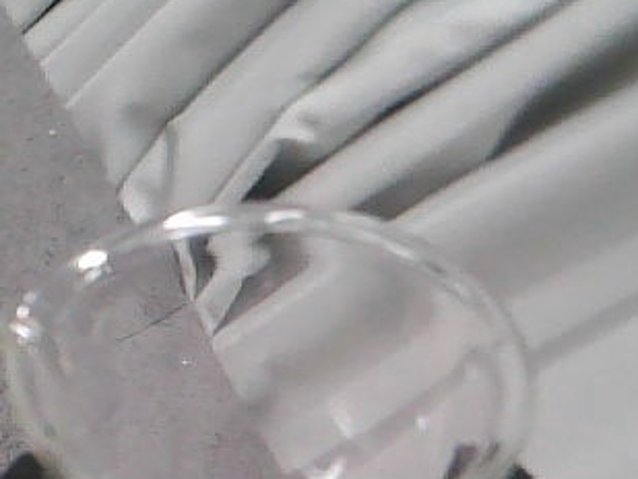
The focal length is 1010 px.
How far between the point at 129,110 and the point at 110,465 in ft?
1.735

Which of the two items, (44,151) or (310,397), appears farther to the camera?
(44,151)

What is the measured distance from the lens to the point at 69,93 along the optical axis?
2.105ft

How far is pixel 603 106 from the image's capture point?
0.526 metres

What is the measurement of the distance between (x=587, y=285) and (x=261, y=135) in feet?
0.670

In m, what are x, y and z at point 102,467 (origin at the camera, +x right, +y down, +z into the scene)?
(-0.025, 0.026, 0.116)

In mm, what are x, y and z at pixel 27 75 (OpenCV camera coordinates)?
(-183, -103, 630)

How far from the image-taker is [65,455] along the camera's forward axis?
4.17 inches

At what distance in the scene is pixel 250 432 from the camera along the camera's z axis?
5.12 inches

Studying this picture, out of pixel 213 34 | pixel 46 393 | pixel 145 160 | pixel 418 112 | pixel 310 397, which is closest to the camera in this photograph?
pixel 46 393

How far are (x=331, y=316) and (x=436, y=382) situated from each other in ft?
0.051

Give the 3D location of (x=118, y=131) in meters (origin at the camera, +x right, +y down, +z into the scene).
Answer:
(-0.127, -0.069, 0.635)

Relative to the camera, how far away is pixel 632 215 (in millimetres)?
550

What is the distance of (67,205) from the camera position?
1.947 feet

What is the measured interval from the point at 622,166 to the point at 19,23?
1.260 feet

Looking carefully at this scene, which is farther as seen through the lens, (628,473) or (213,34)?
(213,34)

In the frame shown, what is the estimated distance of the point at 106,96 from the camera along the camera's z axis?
0.626 metres

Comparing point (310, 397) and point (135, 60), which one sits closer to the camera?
point (310, 397)

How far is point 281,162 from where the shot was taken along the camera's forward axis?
0.578m

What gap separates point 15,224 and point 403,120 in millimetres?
219

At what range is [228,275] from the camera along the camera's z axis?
114 millimetres

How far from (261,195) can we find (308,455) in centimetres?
46.9

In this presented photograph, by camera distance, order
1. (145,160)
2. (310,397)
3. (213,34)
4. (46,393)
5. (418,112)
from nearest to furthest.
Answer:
(46,393)
(310,397)
(418,112)
(213,34)
(145,160)
